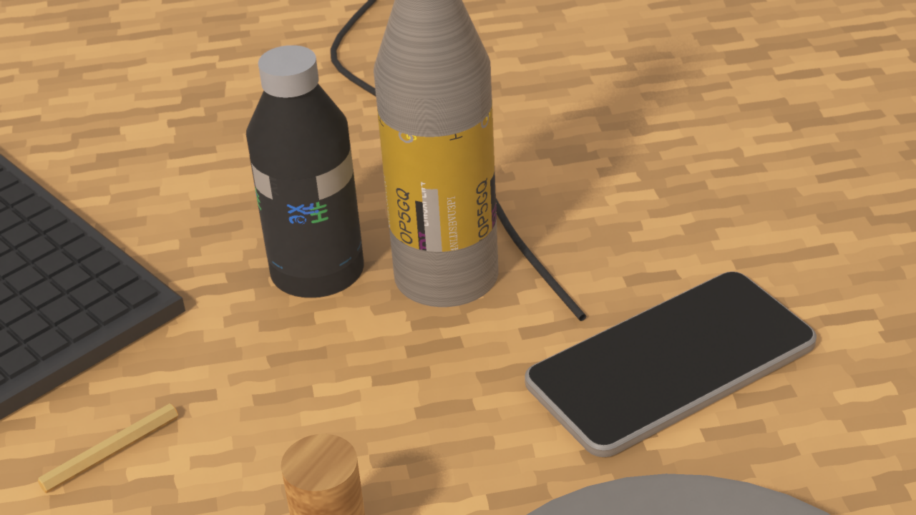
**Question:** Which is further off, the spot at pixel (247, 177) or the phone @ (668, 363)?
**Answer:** spot at pixel (247, 177)

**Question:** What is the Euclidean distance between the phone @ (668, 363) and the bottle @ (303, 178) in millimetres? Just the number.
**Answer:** 214

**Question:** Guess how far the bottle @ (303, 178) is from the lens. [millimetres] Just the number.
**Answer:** 747

